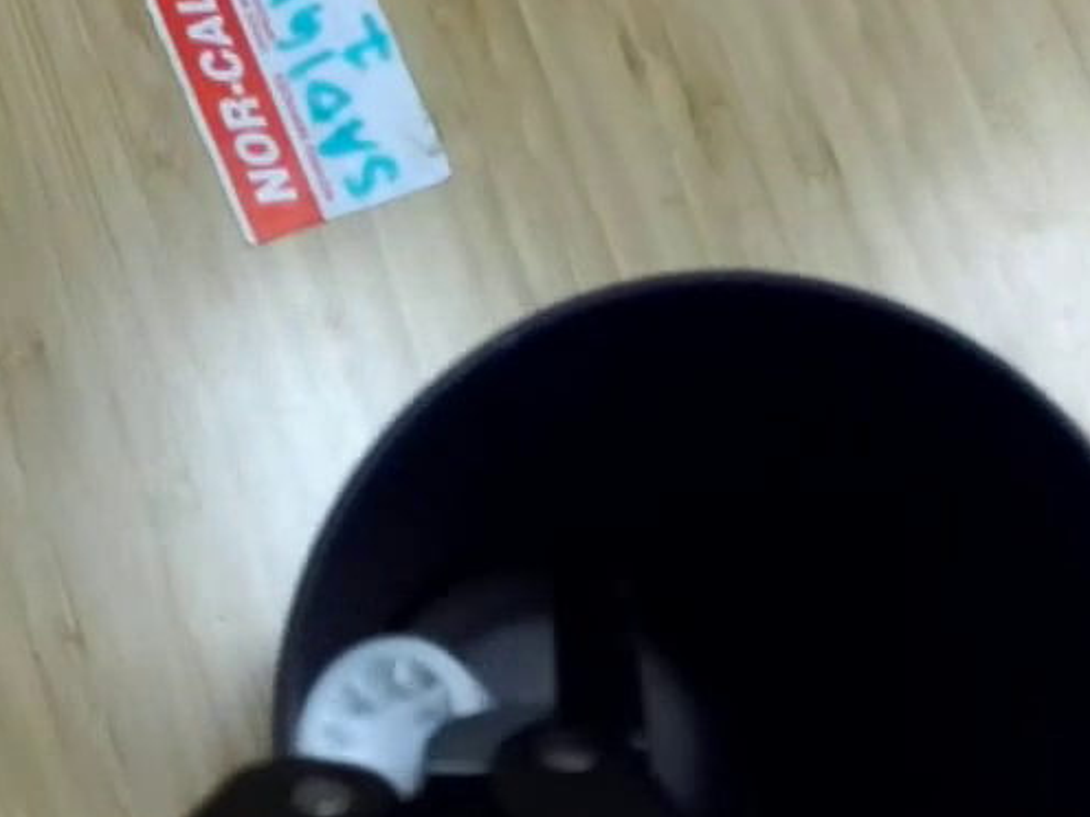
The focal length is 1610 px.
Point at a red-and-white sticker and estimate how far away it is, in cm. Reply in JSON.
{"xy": [315, 119], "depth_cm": 27.6}
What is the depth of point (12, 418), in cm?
25.8
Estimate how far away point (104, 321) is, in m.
0.26
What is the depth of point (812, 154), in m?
0.29
